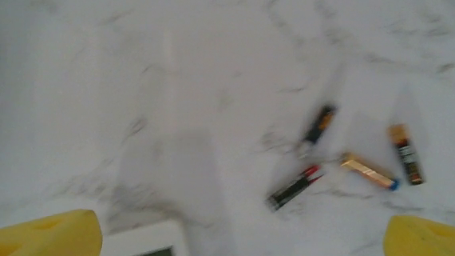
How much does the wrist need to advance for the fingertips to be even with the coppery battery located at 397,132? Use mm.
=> 120mm more.
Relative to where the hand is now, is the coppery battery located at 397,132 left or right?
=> For the coppery battery located at 397,132, it's right.
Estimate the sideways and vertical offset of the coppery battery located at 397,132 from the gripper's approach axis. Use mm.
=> Move the gripper 106mm right and 34mm down.
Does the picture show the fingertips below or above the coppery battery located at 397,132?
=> The fingertips appear below the coppery battery located at 397,132 in the picture.
